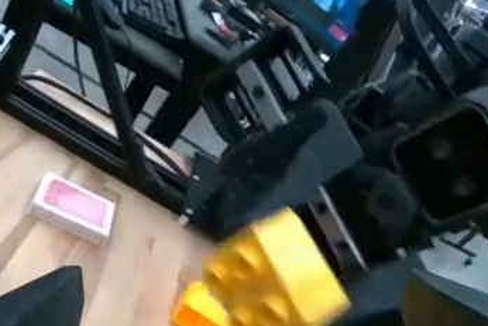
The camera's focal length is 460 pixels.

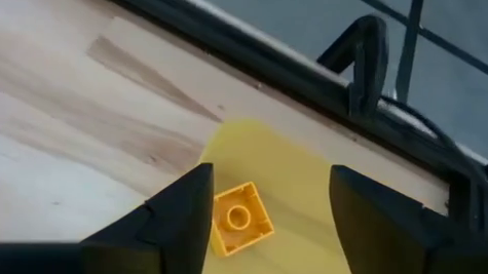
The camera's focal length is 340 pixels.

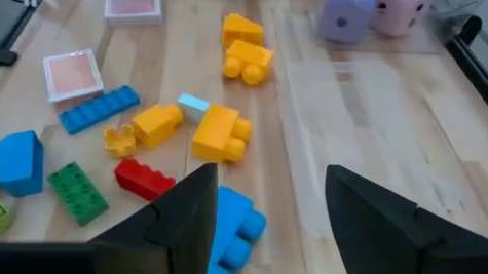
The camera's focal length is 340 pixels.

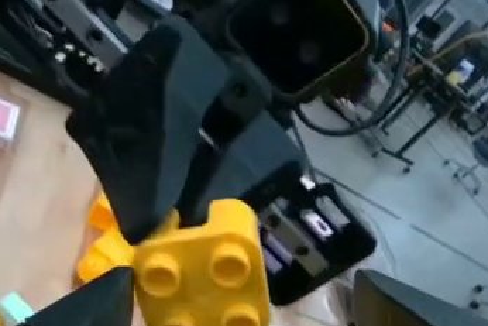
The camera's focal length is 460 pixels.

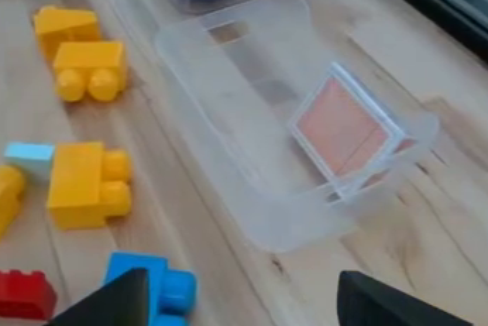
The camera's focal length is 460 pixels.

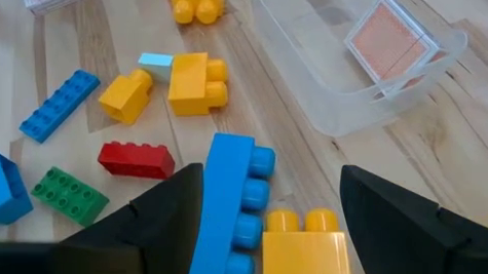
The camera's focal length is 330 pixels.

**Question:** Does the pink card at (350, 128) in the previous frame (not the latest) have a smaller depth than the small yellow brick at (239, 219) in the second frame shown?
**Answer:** nope

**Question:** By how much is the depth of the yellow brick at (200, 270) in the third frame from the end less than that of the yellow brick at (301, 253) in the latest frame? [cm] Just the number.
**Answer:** 14.1

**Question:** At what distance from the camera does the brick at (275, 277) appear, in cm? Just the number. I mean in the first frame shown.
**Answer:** 13.5

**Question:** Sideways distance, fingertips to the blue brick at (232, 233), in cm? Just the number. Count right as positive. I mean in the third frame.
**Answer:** -1.9

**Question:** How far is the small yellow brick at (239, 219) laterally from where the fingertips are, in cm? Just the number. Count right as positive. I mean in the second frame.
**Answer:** -1.1

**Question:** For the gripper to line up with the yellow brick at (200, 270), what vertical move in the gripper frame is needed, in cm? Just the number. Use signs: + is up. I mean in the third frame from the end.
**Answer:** +0.4

